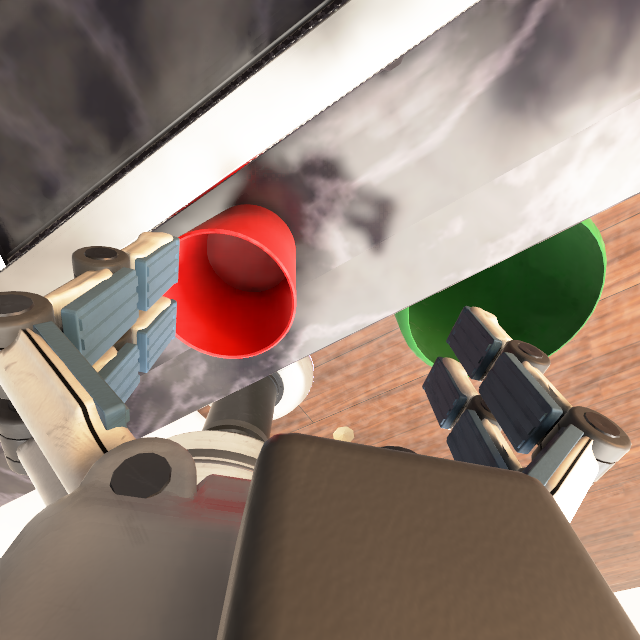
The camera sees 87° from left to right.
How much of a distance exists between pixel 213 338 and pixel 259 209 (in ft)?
0.279

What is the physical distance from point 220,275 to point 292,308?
92 mm

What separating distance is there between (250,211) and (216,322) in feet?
0.228

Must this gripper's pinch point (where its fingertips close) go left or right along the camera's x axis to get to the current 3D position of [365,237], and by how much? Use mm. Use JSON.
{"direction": "right", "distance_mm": 33}

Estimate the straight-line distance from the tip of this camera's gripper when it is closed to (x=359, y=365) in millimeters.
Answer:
1296

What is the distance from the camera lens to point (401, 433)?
5.347ft

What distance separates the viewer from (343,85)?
0.512ft

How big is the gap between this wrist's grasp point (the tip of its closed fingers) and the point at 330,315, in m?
0.115

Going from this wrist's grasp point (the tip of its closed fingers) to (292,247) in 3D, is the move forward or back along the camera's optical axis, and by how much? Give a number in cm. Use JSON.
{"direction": "forward", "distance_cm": 5.8}

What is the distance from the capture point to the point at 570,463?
0.075 m

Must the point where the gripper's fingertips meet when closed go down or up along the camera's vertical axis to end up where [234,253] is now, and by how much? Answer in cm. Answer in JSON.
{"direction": "up", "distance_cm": 4.6}

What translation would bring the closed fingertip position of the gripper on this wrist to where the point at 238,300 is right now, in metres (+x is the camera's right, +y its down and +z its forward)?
(-0.055, -0.014, 0.082)

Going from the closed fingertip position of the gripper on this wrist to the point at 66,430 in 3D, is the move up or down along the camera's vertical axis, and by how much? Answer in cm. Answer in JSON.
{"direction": "down", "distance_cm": 1.8}

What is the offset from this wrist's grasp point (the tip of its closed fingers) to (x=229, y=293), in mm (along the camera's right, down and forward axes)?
(-61, -19, 84)

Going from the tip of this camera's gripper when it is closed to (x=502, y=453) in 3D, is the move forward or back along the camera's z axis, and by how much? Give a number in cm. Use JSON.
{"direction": "back", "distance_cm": 3.4}

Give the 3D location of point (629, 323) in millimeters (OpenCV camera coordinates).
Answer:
(1216, 14, 1318)

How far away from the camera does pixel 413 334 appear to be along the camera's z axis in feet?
2.905

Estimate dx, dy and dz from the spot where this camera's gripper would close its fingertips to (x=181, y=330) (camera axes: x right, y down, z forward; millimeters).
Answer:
(-73, 5, 32)

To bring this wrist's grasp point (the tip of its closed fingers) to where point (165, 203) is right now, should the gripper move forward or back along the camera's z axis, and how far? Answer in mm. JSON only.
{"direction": "forward", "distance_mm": 33}

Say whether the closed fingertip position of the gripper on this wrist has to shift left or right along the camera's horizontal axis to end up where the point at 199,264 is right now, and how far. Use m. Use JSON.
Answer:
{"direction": "left", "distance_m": 0.076}
